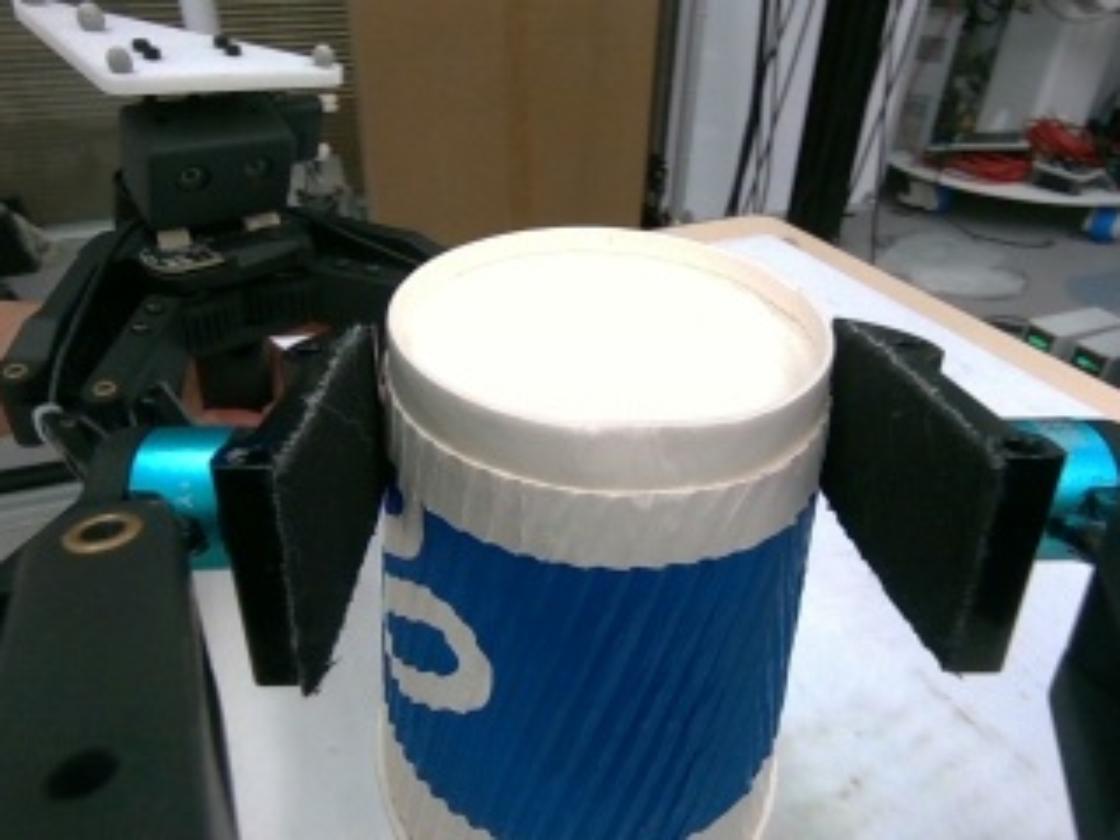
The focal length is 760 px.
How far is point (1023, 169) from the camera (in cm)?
260.5
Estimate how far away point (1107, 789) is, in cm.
6.6
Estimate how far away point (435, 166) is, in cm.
190.8
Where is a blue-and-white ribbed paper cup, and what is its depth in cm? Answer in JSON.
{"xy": [610, 358], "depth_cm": 9.0}
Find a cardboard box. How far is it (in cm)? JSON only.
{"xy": [502, 85], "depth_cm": 184.0}
